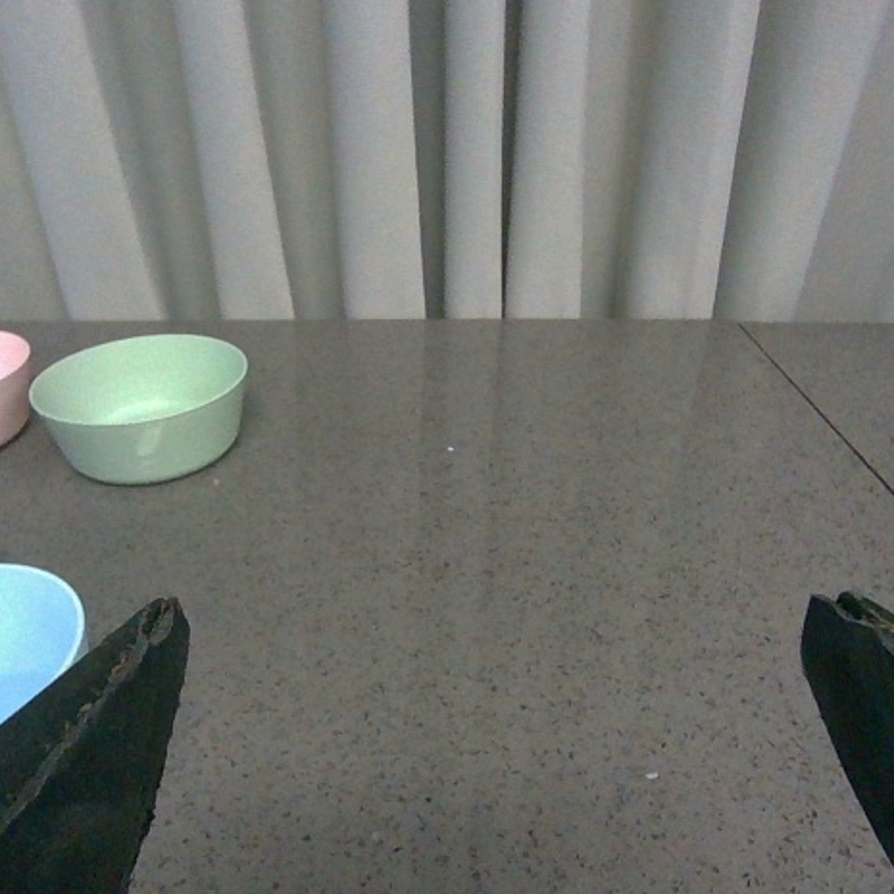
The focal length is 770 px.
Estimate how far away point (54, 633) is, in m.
0.23
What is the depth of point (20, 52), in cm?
53.1
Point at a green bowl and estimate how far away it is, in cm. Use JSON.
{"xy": [114, 437], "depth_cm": 38.4}
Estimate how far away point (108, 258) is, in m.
0.61
